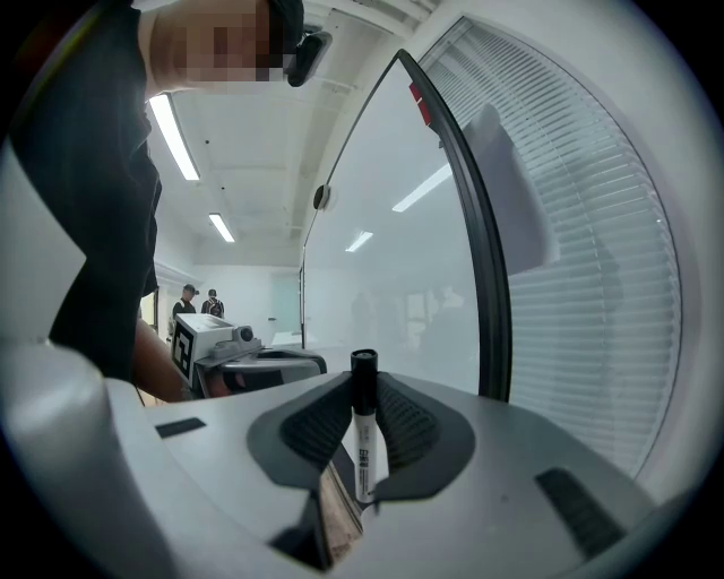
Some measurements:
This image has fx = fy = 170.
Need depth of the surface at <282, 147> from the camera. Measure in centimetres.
approximately 194.9 cm
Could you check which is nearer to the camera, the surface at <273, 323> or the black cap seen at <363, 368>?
the black cap seen at <363, 368>
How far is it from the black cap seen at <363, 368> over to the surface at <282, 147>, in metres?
approximately 3.090 m
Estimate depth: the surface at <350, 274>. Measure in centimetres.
approximately 37.8 cm
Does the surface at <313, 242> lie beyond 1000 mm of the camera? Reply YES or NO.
NO
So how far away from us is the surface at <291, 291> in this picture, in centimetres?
approximately 457.4 cm
